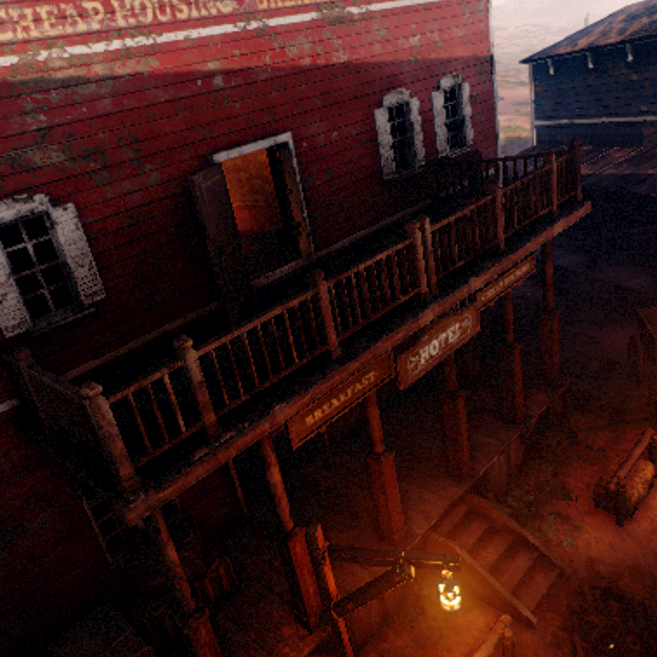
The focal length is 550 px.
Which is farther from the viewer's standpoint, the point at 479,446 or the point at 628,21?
the point at 628,21

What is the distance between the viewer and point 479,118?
14.2 meters

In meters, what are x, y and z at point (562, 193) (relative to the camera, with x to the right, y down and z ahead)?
(4.13, -2.41, 10.81)

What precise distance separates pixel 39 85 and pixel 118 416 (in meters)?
4.32

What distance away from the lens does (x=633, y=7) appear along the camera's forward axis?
61.2 ft

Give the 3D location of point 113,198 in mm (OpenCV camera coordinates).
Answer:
(-3095, -1837, 7636)

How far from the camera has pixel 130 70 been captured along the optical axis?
760cm

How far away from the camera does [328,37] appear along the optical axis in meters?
10.3

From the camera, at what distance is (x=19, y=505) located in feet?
23.4

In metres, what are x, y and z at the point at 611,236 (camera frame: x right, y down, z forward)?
(9.03, -2.93, 19.65)

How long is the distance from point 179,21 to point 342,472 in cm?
827

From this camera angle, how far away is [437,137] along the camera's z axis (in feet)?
42.6

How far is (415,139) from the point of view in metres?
12.4

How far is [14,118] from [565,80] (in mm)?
18149

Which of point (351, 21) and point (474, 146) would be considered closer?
point (351, 21)

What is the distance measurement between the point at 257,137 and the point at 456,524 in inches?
303

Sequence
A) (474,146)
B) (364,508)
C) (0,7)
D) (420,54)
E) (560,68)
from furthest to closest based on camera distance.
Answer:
(560,68) → (474,146) → (420,54) → (364,508) → (0,7)

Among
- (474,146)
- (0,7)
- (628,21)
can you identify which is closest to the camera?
(0,7)

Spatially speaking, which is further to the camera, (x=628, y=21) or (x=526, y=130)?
(x=526, y=130)

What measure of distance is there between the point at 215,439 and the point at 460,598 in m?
3.22

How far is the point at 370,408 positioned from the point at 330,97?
19.4 feet

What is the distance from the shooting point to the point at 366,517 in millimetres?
9725

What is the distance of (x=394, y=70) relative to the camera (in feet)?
38.3
